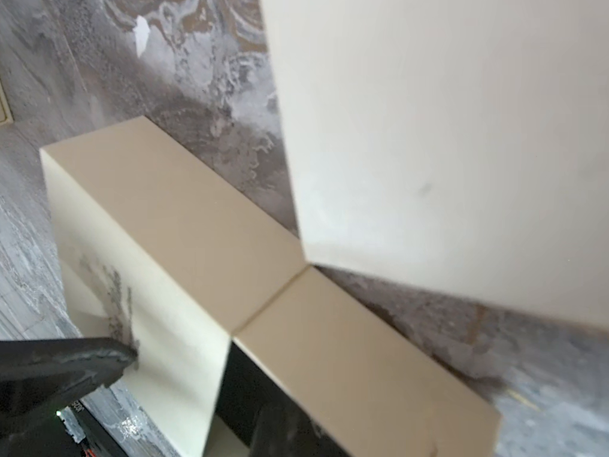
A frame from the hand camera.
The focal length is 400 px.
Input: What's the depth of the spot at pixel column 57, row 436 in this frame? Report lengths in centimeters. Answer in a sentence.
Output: In this image, the depth of the spot at pixel column 57, row 436 is roughly 38.8 centimeters.
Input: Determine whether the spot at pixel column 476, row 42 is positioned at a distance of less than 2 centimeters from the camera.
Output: No.
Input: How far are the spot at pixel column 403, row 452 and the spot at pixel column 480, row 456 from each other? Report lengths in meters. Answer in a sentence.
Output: The spot at pixel column 480, row 456 lies at a distance from the spot at pixel column 403, row 452 of about 0.017 meters.
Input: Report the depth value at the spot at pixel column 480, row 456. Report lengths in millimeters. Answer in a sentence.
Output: The depth of the spot at pixel column 480, row 456 is 89 millimeters.
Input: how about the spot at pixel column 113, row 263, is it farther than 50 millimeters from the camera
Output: Yes.
